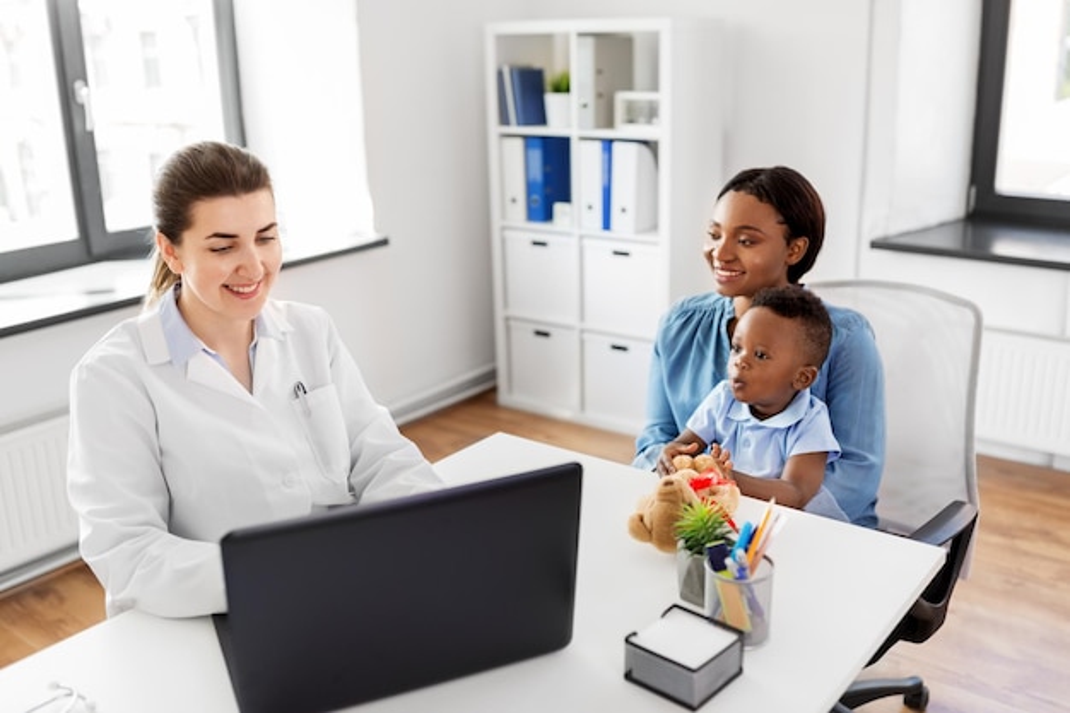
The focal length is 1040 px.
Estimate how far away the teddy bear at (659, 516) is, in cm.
149.4
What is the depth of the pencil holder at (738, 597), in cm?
127.3
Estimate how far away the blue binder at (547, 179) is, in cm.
401.6
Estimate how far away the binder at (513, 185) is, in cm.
405.3
